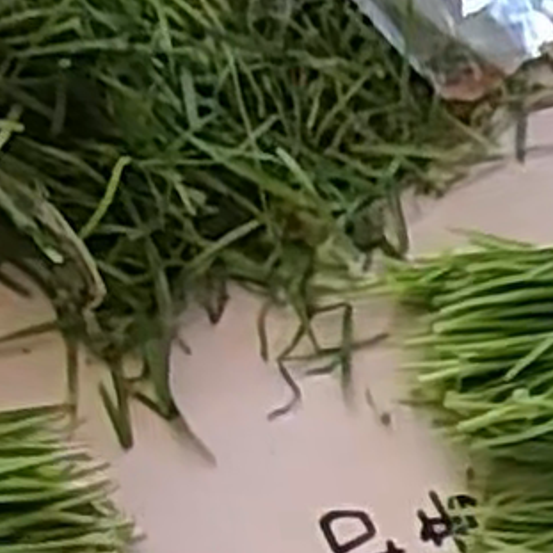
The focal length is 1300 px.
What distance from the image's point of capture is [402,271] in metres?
0.745

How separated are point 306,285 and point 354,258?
0.117 ft

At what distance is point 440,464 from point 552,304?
11.2 centimetres

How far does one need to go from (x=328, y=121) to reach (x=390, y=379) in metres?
0.167

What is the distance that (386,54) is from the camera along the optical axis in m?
0.793

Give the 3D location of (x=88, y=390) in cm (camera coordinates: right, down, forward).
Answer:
(-10.4, 6.3, 70.6)

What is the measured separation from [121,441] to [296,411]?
96 millimetres

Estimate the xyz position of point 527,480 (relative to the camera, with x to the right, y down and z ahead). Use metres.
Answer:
(0.130, 0.106, 0.683)

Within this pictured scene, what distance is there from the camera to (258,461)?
0.687 m

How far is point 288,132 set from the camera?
2.550 feet

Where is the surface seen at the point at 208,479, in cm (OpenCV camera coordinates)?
(-3.6, 10.7, 67.9)

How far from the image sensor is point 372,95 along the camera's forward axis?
2.605ft

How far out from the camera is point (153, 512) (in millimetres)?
667

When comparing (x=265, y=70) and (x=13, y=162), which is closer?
(x=13, y=162)

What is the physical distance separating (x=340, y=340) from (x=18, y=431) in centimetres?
18.9

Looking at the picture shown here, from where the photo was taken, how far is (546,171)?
81.0cm

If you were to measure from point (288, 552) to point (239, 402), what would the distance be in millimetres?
87

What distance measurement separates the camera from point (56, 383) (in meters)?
0.701

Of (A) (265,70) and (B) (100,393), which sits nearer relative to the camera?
(B) (100,393)

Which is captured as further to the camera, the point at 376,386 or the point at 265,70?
the point at 265,70

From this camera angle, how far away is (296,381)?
715 millimetres
